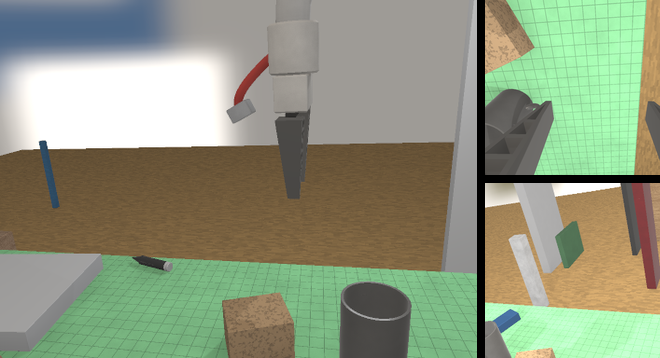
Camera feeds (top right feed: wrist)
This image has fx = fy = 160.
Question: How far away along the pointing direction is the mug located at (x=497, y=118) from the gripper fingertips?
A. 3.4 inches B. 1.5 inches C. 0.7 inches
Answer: A

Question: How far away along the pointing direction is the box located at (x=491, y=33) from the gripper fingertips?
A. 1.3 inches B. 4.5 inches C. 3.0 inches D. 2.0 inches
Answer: B

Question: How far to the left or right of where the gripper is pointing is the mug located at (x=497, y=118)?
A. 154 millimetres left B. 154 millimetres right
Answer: A

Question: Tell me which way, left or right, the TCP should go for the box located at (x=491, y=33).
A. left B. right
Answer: A

